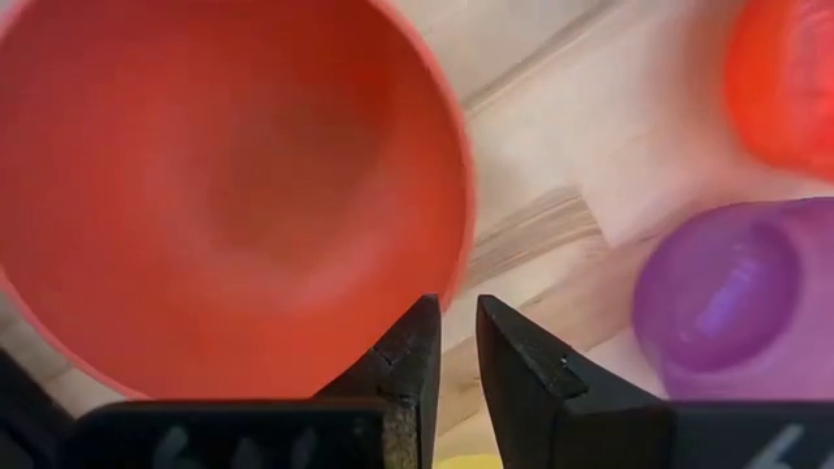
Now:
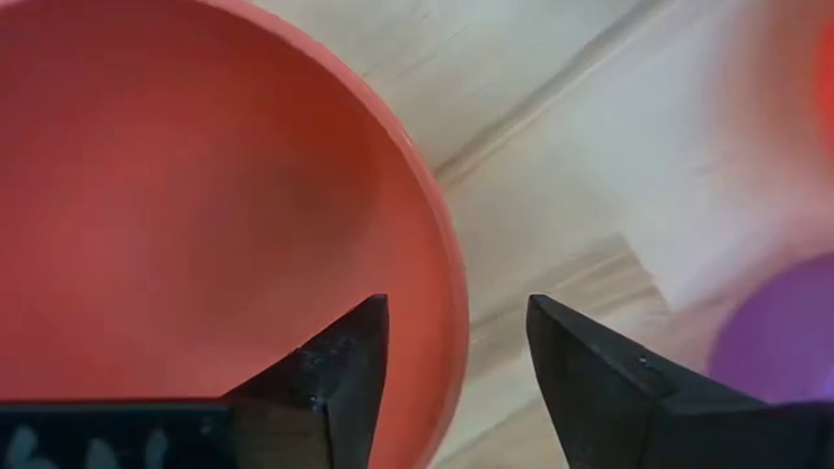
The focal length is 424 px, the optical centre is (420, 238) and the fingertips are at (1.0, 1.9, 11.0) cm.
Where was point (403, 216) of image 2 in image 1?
[421, 146]
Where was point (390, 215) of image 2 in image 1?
[408, 146]
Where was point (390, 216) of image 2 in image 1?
[407, 147]
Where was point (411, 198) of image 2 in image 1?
[433, 130]
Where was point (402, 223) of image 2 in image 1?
[420, 151]
